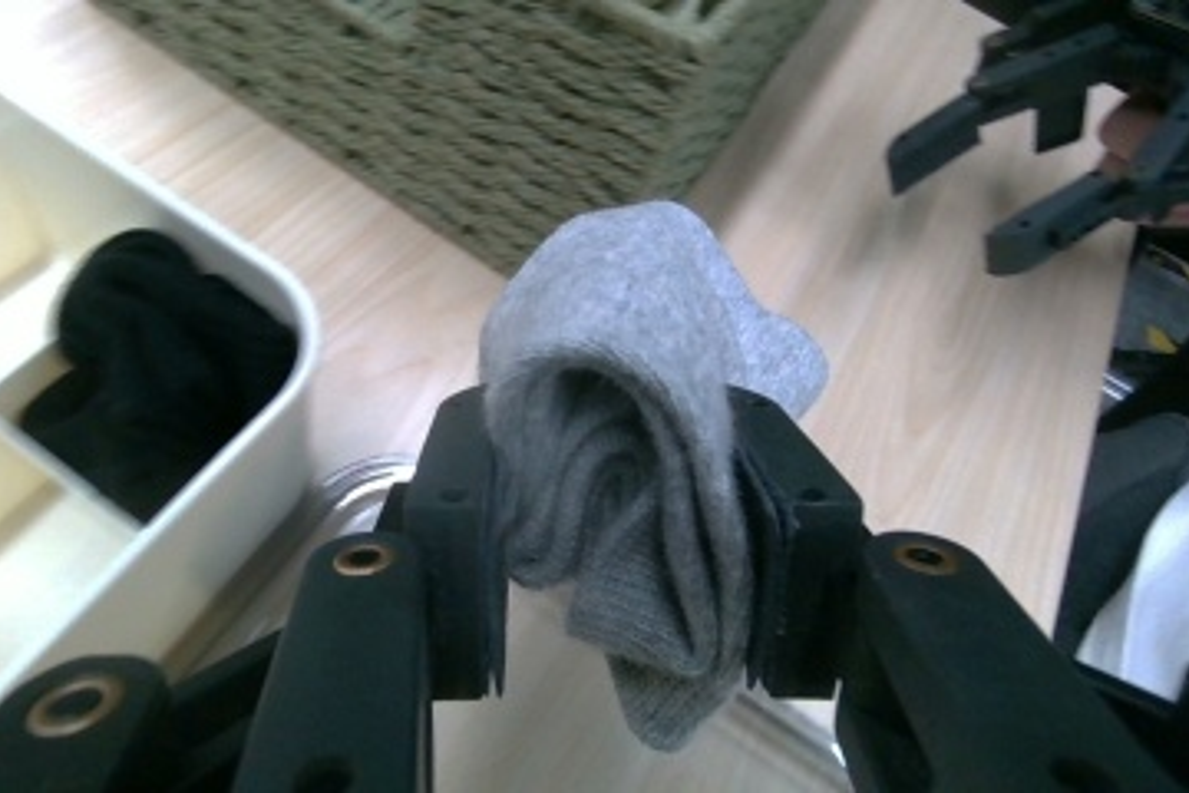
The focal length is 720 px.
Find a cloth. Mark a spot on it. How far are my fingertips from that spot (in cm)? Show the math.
Where the fingertips would meet: at (597, 444), depth: about 11.4 cm
Cloth: at (173, 345), depth: about 15.5 cm
Ahead = object depth - fingertip depth = 15.5 - 11.4 = 4.1 cm
Right of the fingertips: about -8.8 cm
Down from the fingertips: about -1.9 cm
Straight-line distance = sqrt(ahead^2 + right^2 + down^2) = sqrt(4.1^2 + (-8.8)^2 + (-1.9)^2) = 9.9 cm
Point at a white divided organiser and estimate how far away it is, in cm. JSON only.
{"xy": [1, 576], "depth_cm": 19.1}
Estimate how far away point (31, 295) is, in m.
0.228
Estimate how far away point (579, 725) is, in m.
0.206
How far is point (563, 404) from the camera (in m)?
0.085
